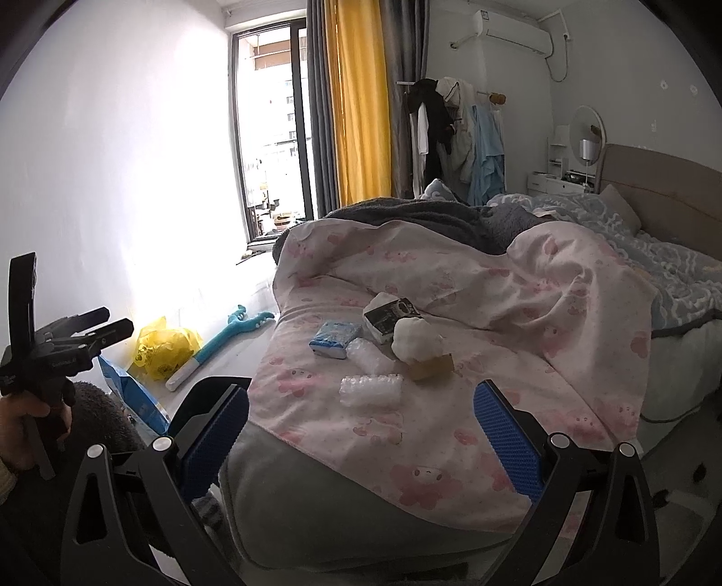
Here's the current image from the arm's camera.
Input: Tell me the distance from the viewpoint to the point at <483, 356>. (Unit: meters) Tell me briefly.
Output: It's roughly 0.35 m from the lens.
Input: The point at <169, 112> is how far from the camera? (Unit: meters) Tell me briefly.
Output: I'd say 1.05 m.
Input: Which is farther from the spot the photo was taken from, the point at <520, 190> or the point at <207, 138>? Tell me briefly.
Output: That's the point at <520, 190>.
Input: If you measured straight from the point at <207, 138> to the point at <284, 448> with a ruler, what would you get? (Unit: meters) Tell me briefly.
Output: Close to 2.21 m.
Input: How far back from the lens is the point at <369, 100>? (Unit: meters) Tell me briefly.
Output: It's roughly 1.72 m from the lens.
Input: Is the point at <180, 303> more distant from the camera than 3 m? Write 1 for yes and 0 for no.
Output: 0
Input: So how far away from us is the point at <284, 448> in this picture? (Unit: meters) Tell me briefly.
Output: Looks like 0.25 m.
